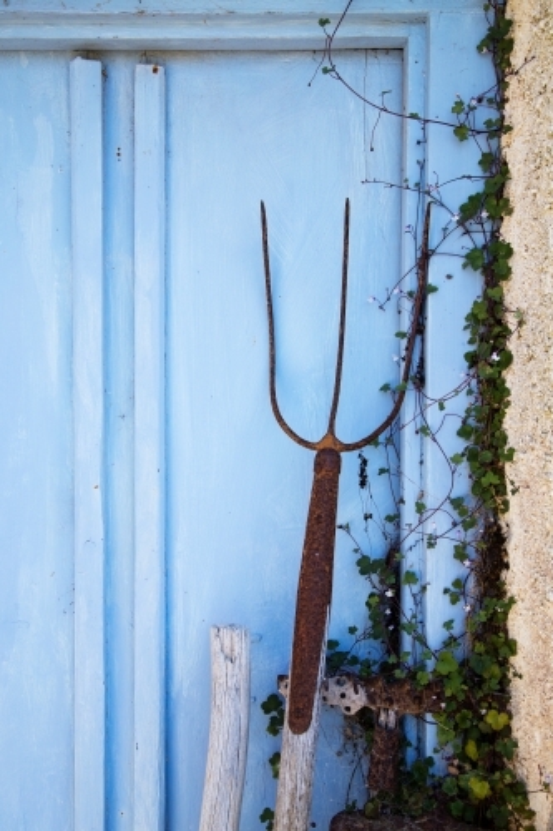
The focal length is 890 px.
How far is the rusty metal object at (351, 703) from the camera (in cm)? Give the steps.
Edge pixels: (279, 692), (443, 692)
Real size ~ 38.5 cm
Size in pixels = 443 - 279 = 164 px
Distance = focal length * real size / size in pixels = 890 * 38.5 / 164 = 208.9 cm
